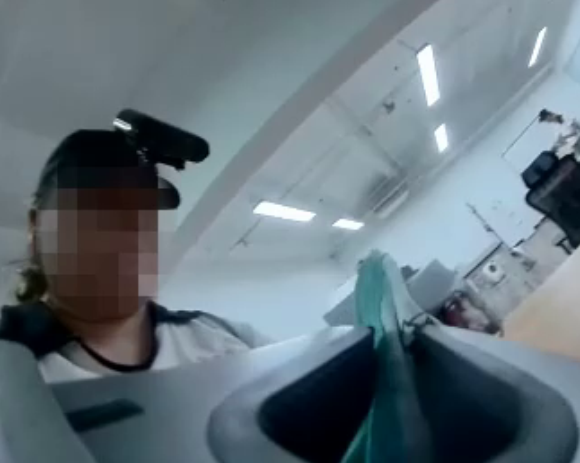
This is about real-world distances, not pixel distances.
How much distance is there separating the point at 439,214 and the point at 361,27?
4784 millimetres

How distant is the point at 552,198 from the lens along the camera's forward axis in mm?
1296

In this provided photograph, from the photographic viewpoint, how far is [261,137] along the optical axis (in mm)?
1471

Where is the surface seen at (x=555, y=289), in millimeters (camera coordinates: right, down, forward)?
(800, 228, 574)

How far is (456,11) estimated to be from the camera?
7.821ft

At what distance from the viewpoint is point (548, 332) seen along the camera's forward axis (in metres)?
0.45

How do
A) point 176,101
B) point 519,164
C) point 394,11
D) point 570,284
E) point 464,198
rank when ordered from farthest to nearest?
point 464,198, point 519,164, point 176,101, point 394,11, point 570,284

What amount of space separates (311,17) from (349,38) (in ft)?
1.13

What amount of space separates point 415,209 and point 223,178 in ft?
15.54

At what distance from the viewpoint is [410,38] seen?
8.790 ft

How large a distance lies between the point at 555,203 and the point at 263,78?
216.2 centimetres

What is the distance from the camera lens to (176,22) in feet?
5.93

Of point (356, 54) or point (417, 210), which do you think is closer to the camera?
point (356, 54)

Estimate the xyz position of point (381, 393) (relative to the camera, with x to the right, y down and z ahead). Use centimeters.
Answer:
(3.1, 6.5, 9.6)

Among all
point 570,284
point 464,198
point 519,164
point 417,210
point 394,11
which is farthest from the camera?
point 417,210

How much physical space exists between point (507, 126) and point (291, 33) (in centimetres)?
521.9

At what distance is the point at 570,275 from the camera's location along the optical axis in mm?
542

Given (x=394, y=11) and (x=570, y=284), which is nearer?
(x=570, y=284)

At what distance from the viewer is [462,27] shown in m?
2.63

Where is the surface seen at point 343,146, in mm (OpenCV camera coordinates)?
(786, -1326, 4033)

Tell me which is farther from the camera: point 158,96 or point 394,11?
point 158,96

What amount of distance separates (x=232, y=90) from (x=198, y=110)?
31.1 centimetres

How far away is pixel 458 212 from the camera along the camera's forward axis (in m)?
4.71
